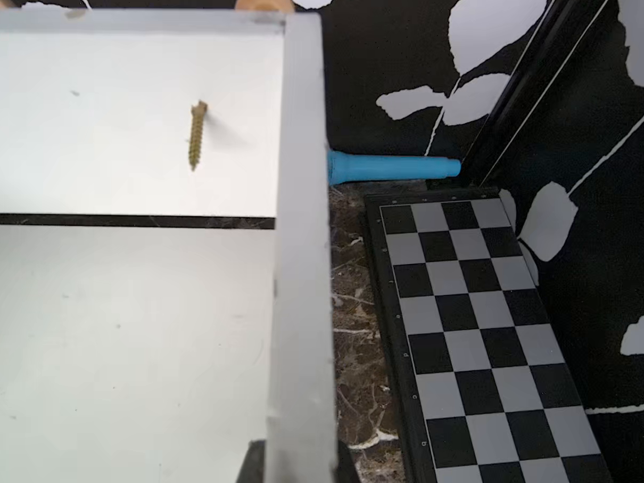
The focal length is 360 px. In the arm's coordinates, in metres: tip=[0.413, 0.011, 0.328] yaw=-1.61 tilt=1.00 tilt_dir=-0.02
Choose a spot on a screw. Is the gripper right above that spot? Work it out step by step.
Screw: pixel (198, 135)
Spot straight below the gripper: (312, 456)
Gap right in the picture ≈ -0.040 m
Gap up in the picture ≈ 0.094 m
Picture right, in the arm's axes = (cos(yaw), sin(yaw)) = (cos(-1.61), sin(-1.61)) = (-0.039, -0.999)
Picture up, in the arm's axes = (-sin(yaw), cos(yaw)) = (0.999, -0.039)
Move = gap right · picture right + gap up · picture up = -0.040 · (-0.039, -0.999) + 0.094 · (0.999, -0.039) = (0.095, 0.036) m
Target = tip + move = (0.413, 0.011) + (0.095, 0.036) = (0.508, 0.047) m
Distance to move = √(0.095² + 0.036²) = 0.102 m
Lined up (within 0.02 m)? 0.102 ≥ 0.02, so no
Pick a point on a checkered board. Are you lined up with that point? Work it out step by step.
Checkered board: pixel (489, 352)
Spot straight below the gripper: (312, 456)
Gap right in the picture ≈ 0.193 m
Gap up in the picture ≈ 0.103 m
Picture right, in the arm's axes = (cos(yaw), sin(yaw)) = (cos(-1.61), sin(-1.61)) = (-0.039, -0.999)
Picture up, in the arm's axes = (-sin(yaw), cos(yaw)) = (0.999, -0.039)
Move = gap right · picture right + gap up · picture up = 0.193 · (-0.039, -0.999) + 0.103 · (0.999, -0.039) = (0.095, -0.197) m
Target = tip + move = (0.413, 0.011) + (0.095, -0.197) = (0.508, -0.186) m
Distance to move = √(0.095² + (-0.197)²) = 0.219 m
Lined up (within 0.02 m)? 0.219 ≥ 0.02, so no
